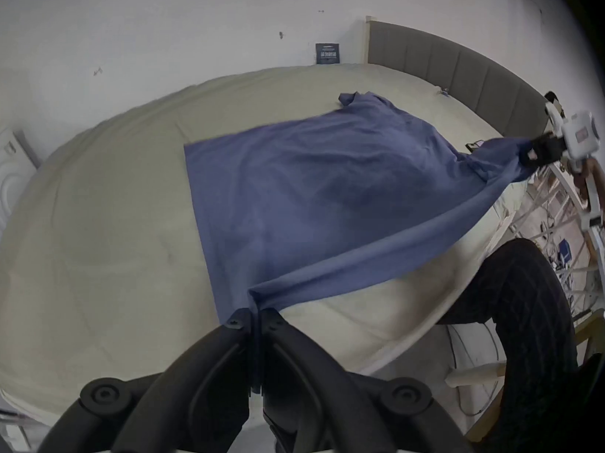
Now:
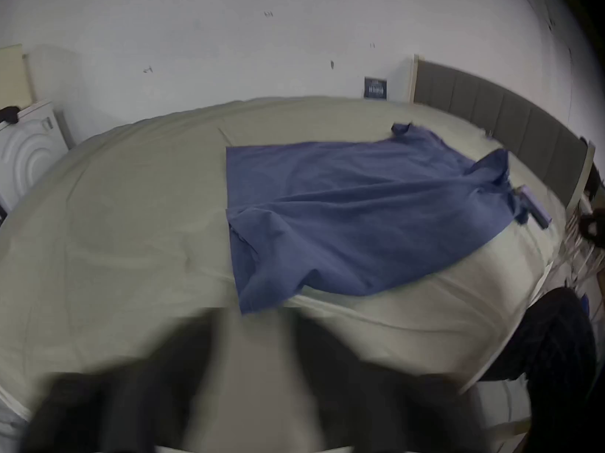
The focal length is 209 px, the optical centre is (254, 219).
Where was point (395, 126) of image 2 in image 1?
[341, 96]
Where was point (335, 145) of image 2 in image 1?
[284, 125]
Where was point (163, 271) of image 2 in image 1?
[151, 268]
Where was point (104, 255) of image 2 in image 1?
[100, 265]
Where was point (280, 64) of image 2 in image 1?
[228, 43]
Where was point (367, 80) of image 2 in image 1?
[318, 45]
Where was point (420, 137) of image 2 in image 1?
[367, 104]
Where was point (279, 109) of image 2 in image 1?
[231, 91]
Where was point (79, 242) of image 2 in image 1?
[75, 259]
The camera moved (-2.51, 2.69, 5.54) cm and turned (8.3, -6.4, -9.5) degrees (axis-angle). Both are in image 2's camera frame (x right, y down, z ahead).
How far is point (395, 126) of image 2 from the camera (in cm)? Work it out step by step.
In image 1: (341, 96)
Lens distortion: too large to triangulate
Estimated depth ~ 43.6 cm
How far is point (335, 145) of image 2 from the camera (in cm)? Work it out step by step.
In image 1: (284, 125)
Lens distortion: too large to triangulate
Estimated depth ~ 41.2 cm
